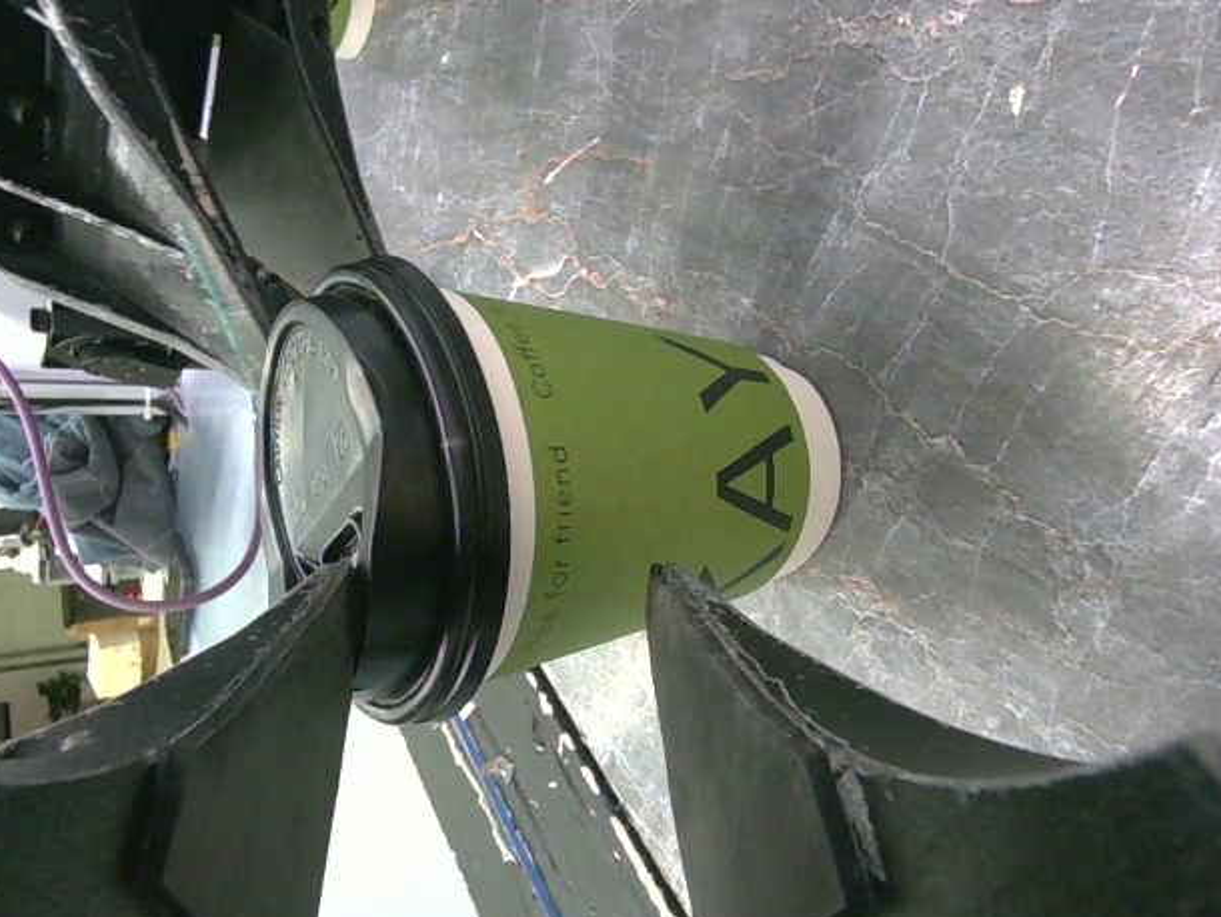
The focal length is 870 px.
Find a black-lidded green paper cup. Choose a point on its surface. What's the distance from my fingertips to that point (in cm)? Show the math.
Where the fingertips would meet: pixel (502, 581), depth: about 15.0 cm
Black-lidded green paper cup: pixel (589, 449), depth: about 15.5 cm
Forward = object depth - fingertip depth = 15.5 - 15.0 = 0.5 cm
Right of the fingertips: about 1.5 cm
Down from the fingertips: about -2.3 cm
Distance = sqrt(forward^2 + right^2 + down^2) = sqrt(0.5^2 + 1.5^2 + (-2.3)^2) = 2.8 cm
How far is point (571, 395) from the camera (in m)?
0.156
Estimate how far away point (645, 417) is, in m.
0.166
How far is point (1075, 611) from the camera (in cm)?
16.2
